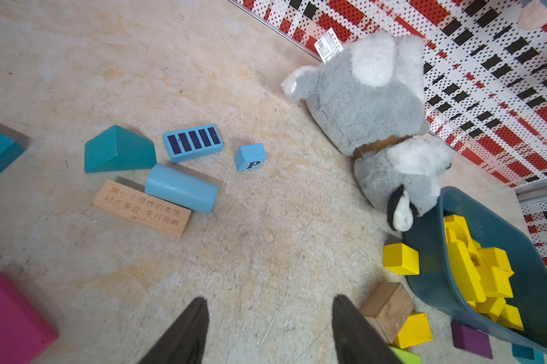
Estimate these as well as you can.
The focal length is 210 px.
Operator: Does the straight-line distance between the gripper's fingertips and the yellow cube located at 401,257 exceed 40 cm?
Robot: nope
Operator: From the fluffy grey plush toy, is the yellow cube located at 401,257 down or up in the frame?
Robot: down
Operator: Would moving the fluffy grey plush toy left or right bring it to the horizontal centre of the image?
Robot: left
